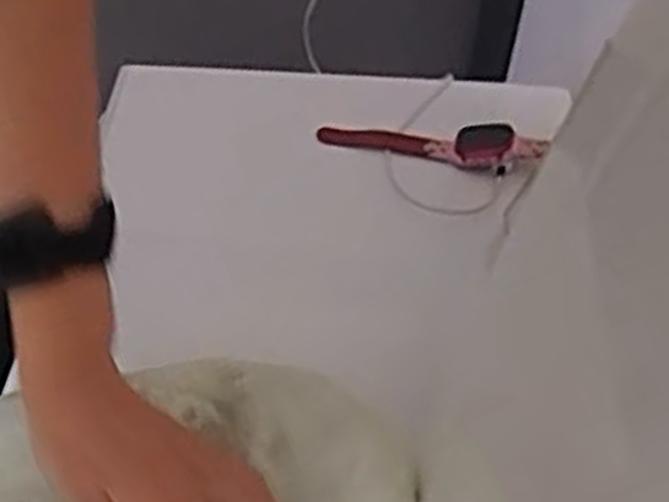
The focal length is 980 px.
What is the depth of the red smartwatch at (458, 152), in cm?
77.3
